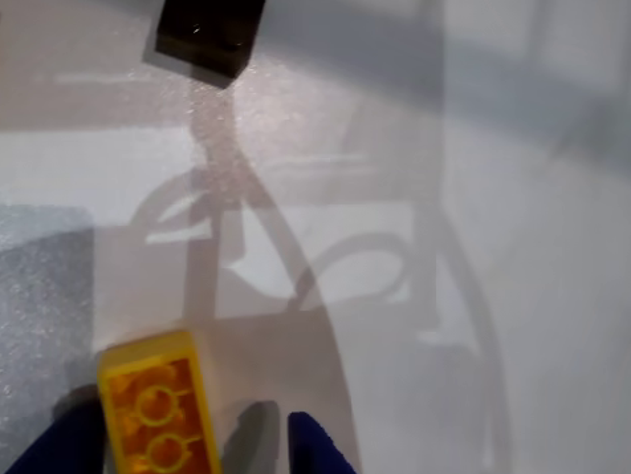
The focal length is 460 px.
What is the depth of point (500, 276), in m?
0.11
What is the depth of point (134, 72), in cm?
9.5
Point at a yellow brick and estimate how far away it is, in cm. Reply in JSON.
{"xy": [158, 416], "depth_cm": 8.7}
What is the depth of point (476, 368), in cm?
11.3
